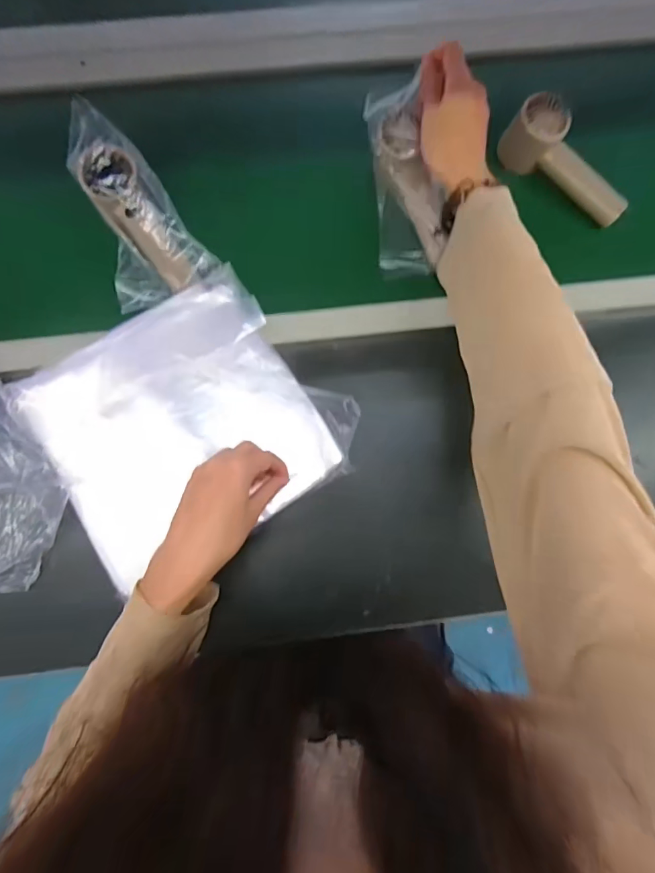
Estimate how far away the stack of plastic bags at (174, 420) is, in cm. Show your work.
Endpoints: (94, 550), (355, 402)
Physical size ≈ 29.6 cm
Size in pixels = √((355 − 94)² + (550 − 402)²) = 300 px
Focal length ≈ 460 px
Depth = focal length × physical size / size in pixels = 460 × 29.6 / 300 = 45.4 cm
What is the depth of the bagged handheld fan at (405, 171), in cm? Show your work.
Endpoints: (398, 90), (416, 275)
Physical size ≈ 19.8 cm
Size in pixels = √((416 − 398)² + (275 − 90)²) = 186 px
Depth = focal length × physical size / size in pixels = 460 × 19.8 / 186 = 49.0 cm
